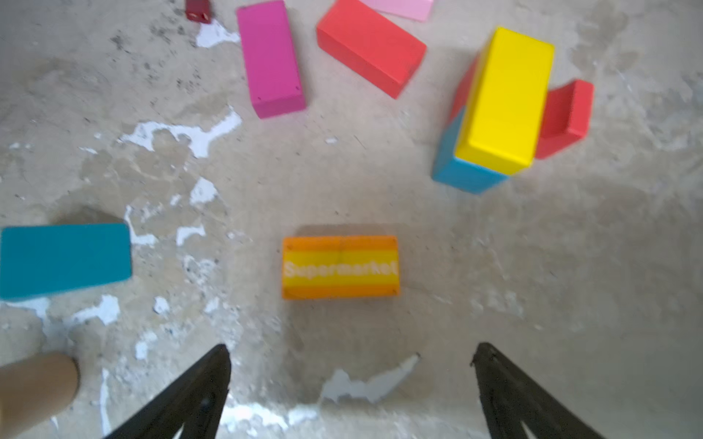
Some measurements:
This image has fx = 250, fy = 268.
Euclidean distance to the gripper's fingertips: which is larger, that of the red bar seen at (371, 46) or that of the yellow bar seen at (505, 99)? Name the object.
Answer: The red bar
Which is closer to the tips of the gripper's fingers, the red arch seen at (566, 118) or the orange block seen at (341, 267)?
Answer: The orange block
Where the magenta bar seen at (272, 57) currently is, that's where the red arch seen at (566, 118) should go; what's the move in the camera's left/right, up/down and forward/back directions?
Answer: 153 millimetres left, 38 millimetres up and 15 millimetres forward
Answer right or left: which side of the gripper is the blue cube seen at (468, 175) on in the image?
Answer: Right
